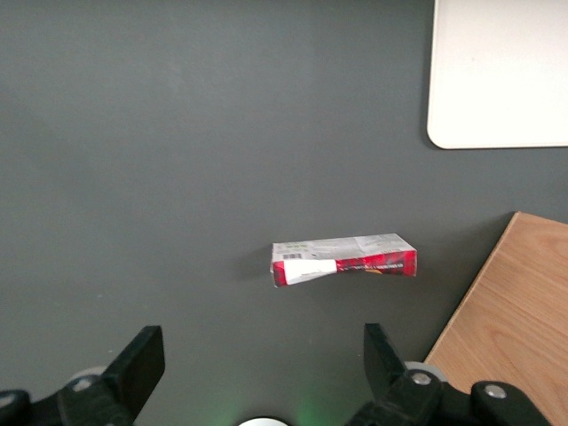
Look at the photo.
Along the approach direction, how far must the gripper still advance to reach the red cookie box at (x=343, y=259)? Give it in mm.
Answer: 329 mm.
Left or right of the claw is the red cookie box?
Answer: Right.
